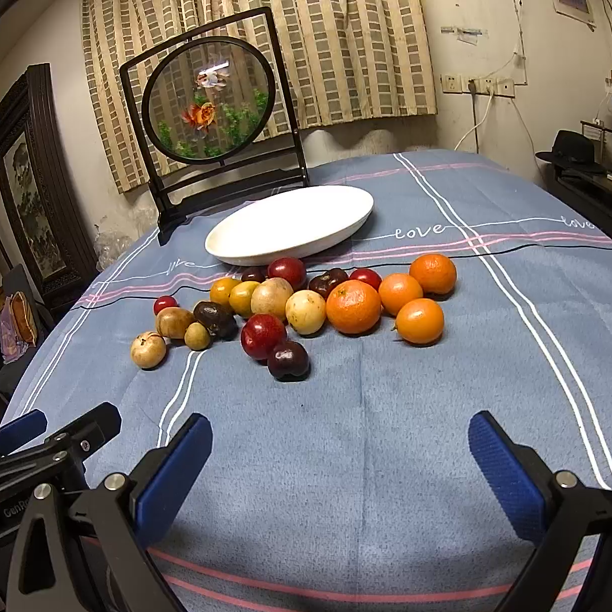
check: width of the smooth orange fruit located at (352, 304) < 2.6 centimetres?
No

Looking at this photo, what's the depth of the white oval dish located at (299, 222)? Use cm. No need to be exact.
Roughly 47 centimetres from the viewpoint.

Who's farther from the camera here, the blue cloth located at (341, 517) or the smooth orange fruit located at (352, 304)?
The smooth orange fruit, I'd say.

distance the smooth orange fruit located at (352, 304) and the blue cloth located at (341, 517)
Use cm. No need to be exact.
Around 16 centimetres.

